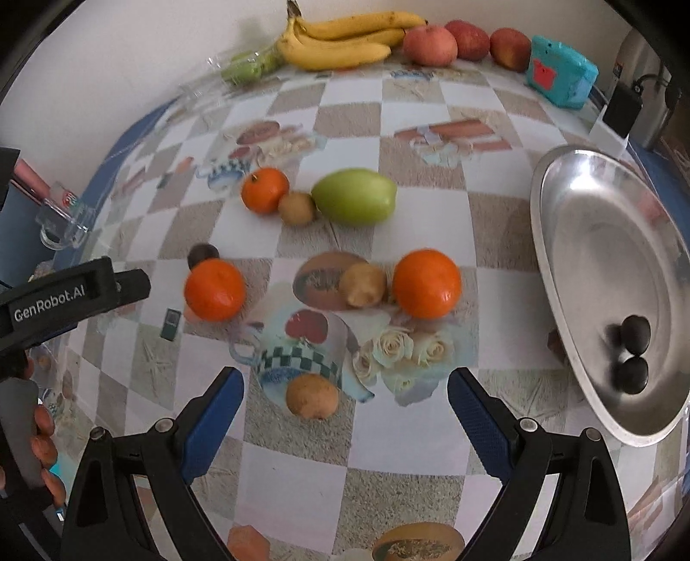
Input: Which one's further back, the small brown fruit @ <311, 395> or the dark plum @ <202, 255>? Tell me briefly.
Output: The farther one is the dark plum.
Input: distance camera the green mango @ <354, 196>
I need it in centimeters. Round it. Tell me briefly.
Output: It's 14 centimetres away.
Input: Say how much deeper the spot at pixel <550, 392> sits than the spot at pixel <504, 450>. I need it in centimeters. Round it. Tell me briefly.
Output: 6 centimetres behind.
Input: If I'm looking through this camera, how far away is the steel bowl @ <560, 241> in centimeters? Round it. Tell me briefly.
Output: 14 centimetres, roughly.
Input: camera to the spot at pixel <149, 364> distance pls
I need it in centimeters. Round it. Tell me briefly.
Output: Somewhere near 17 centimetres.
